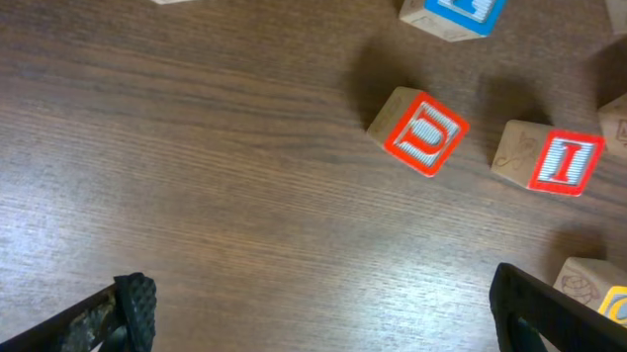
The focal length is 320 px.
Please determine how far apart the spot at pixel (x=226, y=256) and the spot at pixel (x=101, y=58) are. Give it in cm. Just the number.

12.1

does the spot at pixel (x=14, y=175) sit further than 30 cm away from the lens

No

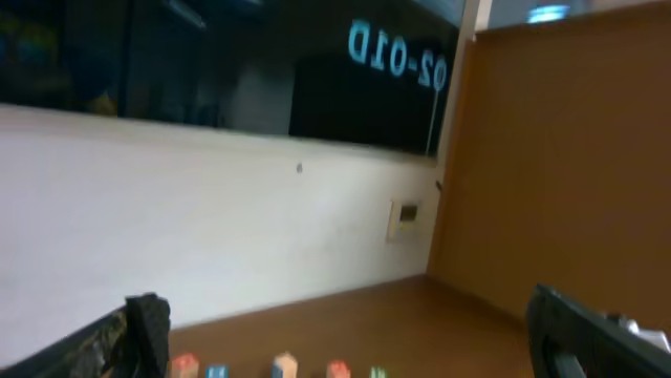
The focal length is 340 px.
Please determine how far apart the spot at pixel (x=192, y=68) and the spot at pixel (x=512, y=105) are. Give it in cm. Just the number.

84.1

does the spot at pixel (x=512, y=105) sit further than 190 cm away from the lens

No

